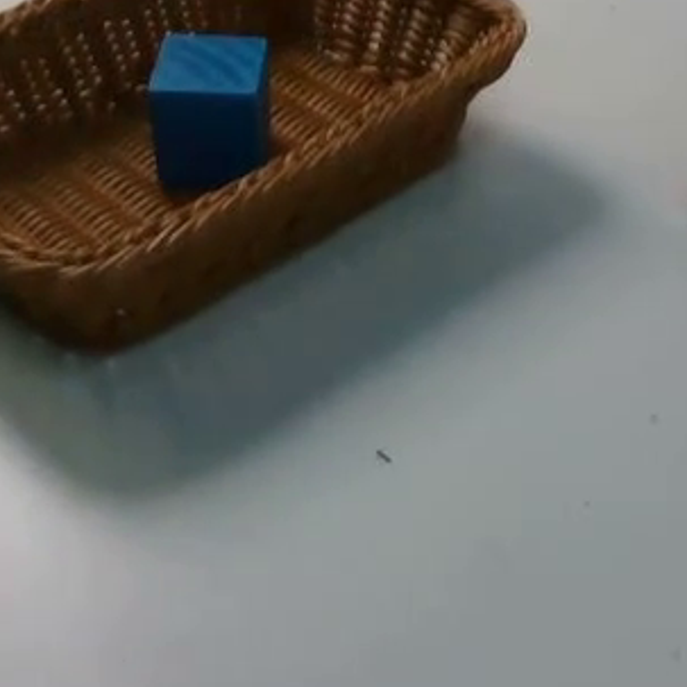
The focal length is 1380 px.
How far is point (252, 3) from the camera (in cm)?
75.5
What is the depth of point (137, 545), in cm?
52.3
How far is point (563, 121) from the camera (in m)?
0.722
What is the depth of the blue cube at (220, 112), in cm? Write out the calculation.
Actual span ~ 5.3 cm
Edge pixels: (150, 112), (268, 112)
Span in the image = 268 - 150 = 118 px
Depth = focal length * actual span / span in the image = 1380 * 5.3 / 118 = 62.0 cm
